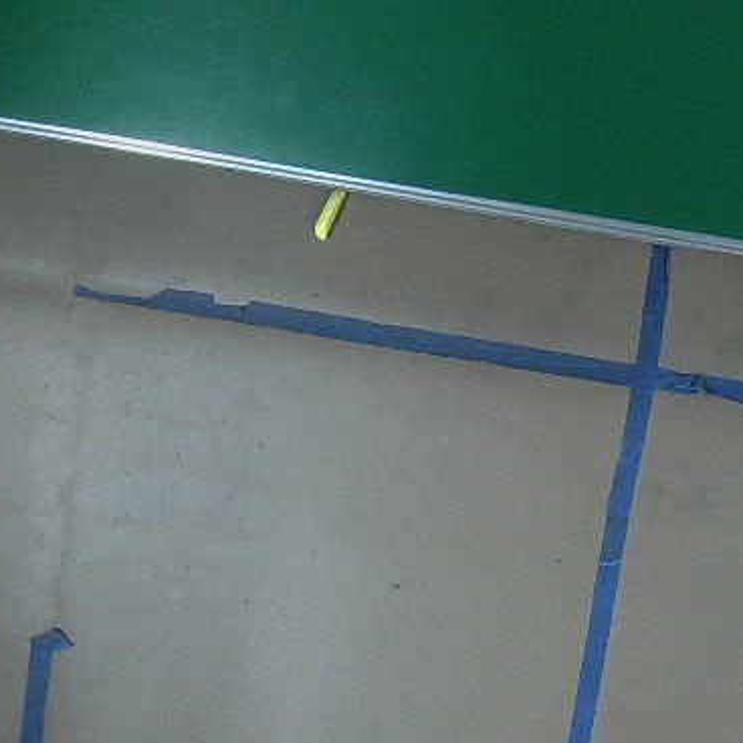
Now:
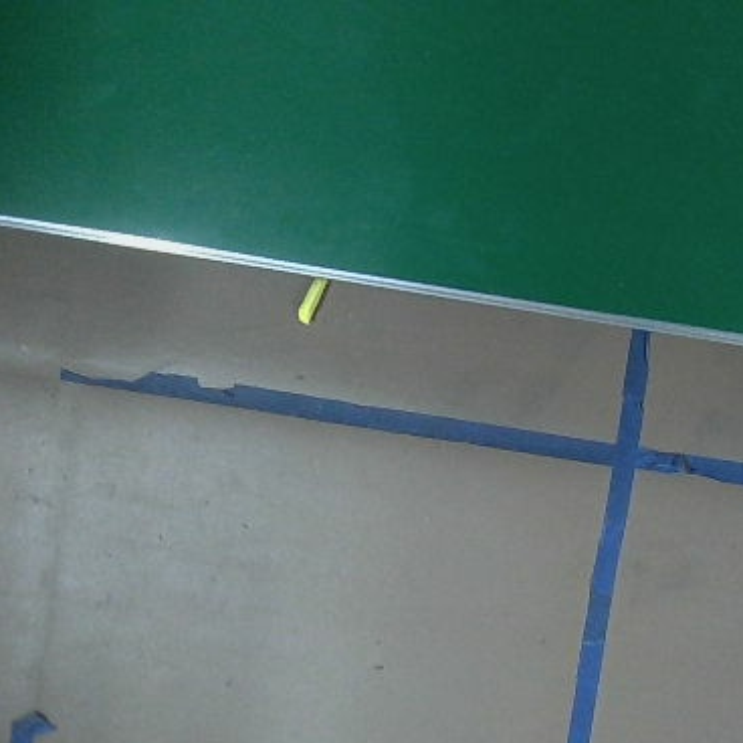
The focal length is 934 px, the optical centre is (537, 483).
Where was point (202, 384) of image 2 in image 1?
[218, 301]
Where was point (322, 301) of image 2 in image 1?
[339, 216]
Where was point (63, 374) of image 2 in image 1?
[78, 290]
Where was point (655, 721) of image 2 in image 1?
[669, 641]
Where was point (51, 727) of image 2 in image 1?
[69, 643]
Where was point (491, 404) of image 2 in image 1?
[509, 323]
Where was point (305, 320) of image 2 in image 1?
[322, 235]
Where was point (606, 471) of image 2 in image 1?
[625, 392]
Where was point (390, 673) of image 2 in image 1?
[407, 592]
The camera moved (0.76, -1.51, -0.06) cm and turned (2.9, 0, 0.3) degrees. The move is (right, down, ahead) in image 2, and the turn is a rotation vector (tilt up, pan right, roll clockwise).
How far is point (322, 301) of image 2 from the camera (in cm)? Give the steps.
Same point in image 1: (339, 216)
Lens distortion: small
Without the rotation = (339, 216) rotated by (-2.9, 0, -0.3) degrees = (340, 267)
Shift in y = 267 − 301 = -34 px
Pixels from centre = 267 − 483 = -216 px
Depth = (focal length × move down − pixels from centre × move ahead) / shift = (934 × (-1.51) − (-216) × (-0.06)) / (-34) = (-1410.34 − 12.96) / (-34) = -1423.3 / (-34) = 41.9 cm
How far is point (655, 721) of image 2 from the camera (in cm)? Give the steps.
Same point in image 1: (669, 641)
Lens distortion: small
Without the rotation = (669, 641) rotated by (-2.9, 0, -0.3) degrees = (671, 689)
Shift in y = 689 − 721 = -32 px
Pixels from centre = 689 − 483 = 206 px
Depth = (focal length × move down − pixels from centre × move ahead) / shift = (934 × (-1.51) − 206 × (-0.06)) / (-32) = (-1410.34 − (-12.36)) / (-32) = -1397.98 / (-32) = 43.7 cm
